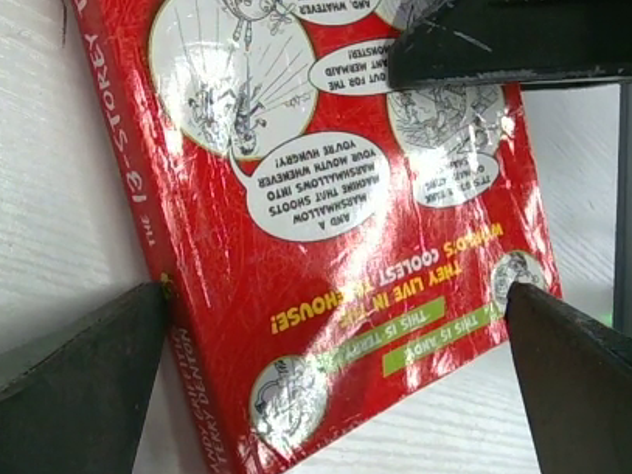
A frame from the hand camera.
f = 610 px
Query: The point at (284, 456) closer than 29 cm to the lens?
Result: Yes.
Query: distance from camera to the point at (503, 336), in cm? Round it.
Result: 20 cm.
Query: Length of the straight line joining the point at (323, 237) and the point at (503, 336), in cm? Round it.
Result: It comes to 8 cm.
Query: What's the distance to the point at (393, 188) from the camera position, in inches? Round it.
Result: Its depth is about 7 in.
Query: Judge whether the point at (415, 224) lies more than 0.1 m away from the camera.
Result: Yes.
